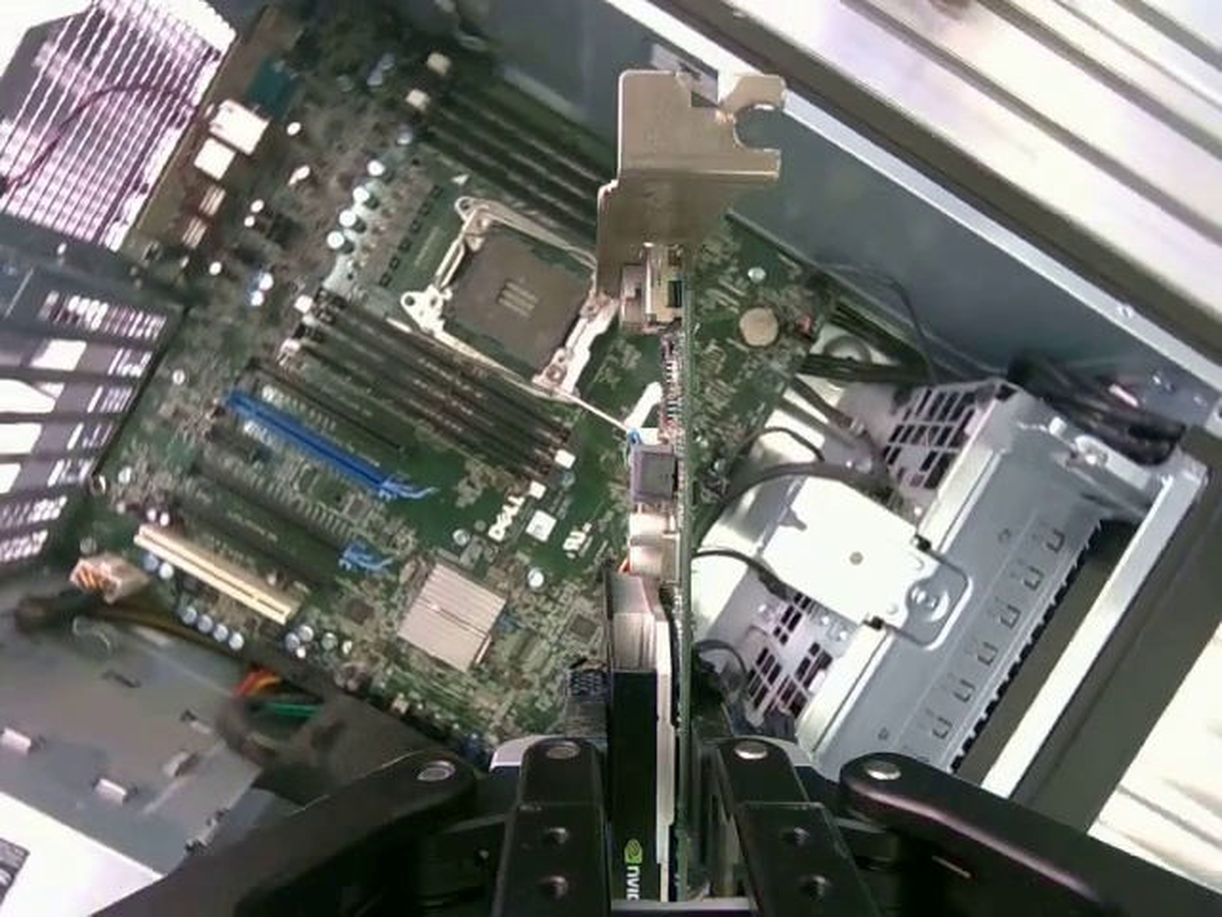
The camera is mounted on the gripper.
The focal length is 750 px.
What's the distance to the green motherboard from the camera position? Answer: From the viewpoint of this photo, the green motherboard is 38.5 cm away.
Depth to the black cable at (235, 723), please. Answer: The camera sees the black cable at (235, 723) at a depth of 33.0 cm.
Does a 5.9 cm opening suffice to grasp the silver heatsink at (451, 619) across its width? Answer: yes
